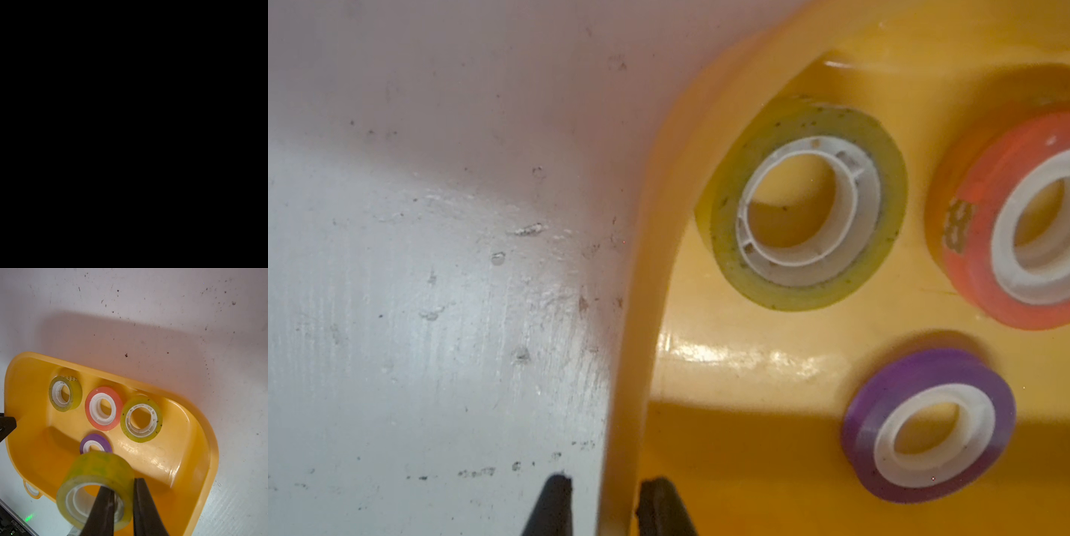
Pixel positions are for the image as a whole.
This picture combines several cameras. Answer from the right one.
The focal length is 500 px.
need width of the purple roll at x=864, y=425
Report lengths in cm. 5.4 cm
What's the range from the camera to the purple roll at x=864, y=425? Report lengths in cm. 16.1 cm
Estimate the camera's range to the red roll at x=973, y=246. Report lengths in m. 0.132 m
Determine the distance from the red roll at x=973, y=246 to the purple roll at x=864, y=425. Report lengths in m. 0.064 m
